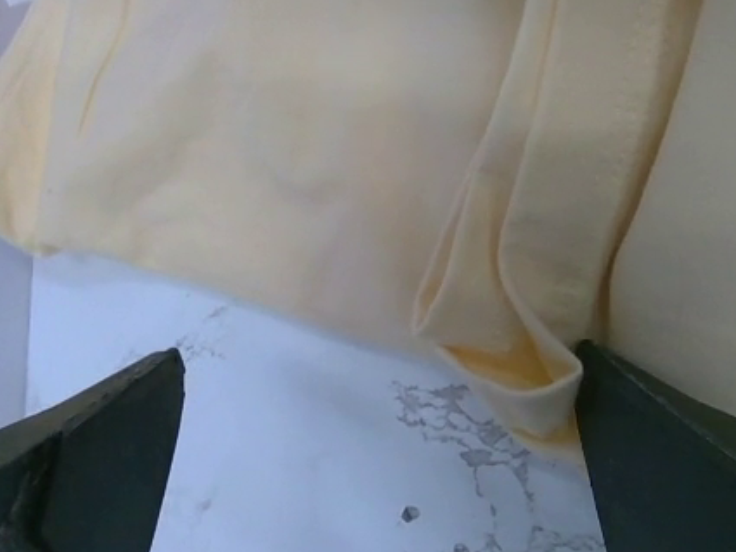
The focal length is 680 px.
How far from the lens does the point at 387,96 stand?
0.175 metres

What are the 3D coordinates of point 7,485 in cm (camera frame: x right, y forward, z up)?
(-4.3, 8.1, -2.5)

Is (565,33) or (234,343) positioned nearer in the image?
(565,33)

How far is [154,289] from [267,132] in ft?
0.291

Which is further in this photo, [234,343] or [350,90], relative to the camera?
[234,343]

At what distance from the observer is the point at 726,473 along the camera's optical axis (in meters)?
0.082

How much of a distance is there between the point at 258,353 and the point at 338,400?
36 millimetres

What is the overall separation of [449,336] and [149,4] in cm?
16.1

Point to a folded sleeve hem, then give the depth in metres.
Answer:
(530, 338), 0.147 metres

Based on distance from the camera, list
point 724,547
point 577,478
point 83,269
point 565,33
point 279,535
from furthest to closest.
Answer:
point 83,269
point 279,535
point 577,478
point 565,33
point 724,547

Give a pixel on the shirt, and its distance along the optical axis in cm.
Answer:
[340, 89], 18.4 cm

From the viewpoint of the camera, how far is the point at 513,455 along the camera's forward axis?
16.8 cm

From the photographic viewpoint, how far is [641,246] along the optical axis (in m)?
0.136

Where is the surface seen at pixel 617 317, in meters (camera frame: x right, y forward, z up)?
(0.053, 0.143, -0.009)

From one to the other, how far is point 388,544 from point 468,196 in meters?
0.105

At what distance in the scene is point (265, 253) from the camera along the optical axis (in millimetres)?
209

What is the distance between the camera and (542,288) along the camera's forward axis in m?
0.146

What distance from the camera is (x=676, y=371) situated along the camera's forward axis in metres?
0.136

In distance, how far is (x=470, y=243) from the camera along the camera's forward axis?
0.502 ft
